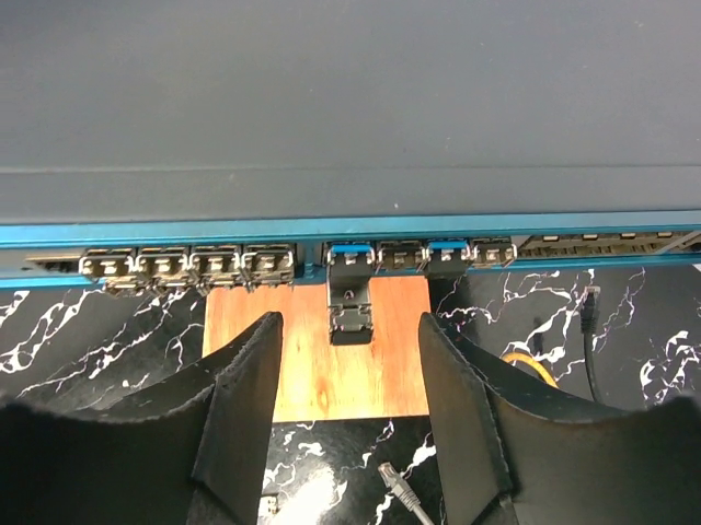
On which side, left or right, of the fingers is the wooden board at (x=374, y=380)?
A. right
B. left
A. right
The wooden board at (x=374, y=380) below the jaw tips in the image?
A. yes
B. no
A. yes
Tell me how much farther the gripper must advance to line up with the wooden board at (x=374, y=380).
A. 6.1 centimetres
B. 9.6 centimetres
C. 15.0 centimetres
B. 9.6 centimetres
